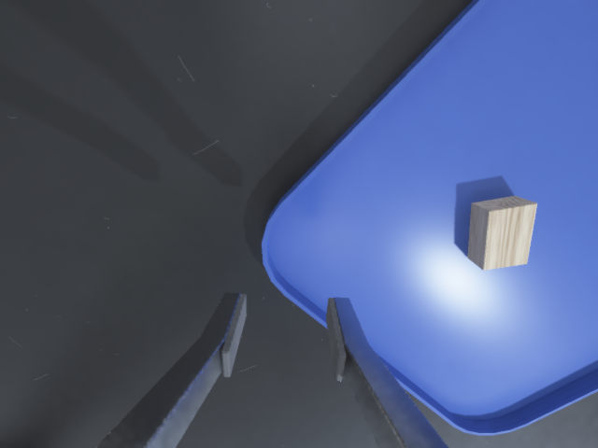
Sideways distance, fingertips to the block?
4.5in to the right
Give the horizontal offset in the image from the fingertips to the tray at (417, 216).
3.0in to the right
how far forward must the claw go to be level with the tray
2.1in
